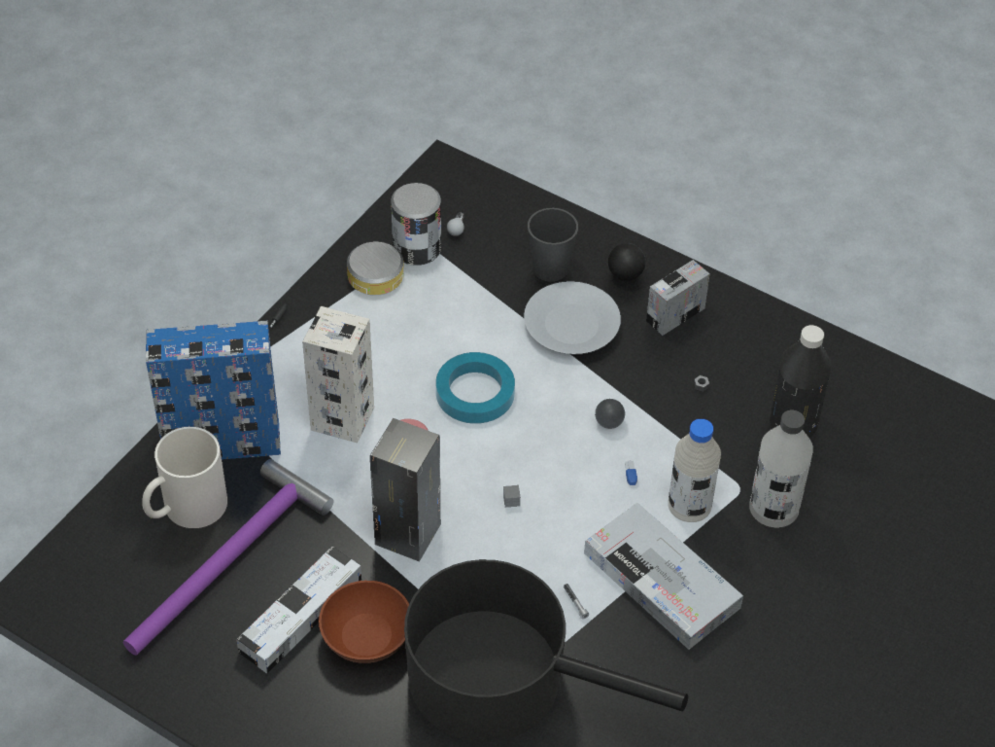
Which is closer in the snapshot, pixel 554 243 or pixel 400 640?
pixel 400 640

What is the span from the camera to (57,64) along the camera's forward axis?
4.172m

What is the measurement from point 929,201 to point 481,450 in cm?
160.5

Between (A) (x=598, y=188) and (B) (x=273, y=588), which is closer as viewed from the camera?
(B) (x=273, y=588)

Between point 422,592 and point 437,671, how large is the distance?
116mm

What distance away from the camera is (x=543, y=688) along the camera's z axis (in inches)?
93.06

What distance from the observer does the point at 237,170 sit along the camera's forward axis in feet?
13.026

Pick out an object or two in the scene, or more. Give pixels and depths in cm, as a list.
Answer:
- block [511, 496]: 262.5 cm

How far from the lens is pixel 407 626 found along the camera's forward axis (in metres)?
2.392

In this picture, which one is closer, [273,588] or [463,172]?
[273,588]

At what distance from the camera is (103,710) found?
3.156 m

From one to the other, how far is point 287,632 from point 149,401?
1205 millimetres

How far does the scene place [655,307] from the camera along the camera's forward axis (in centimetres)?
282.1

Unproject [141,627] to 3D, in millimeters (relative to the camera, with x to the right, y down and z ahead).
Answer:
(-458, 327, 2477)

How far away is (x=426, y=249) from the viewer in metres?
2.899

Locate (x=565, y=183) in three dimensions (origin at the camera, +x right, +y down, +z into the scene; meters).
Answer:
(0.139, -0.391, 3.962)

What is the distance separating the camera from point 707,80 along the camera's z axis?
4172mm

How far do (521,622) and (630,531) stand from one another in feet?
0.640
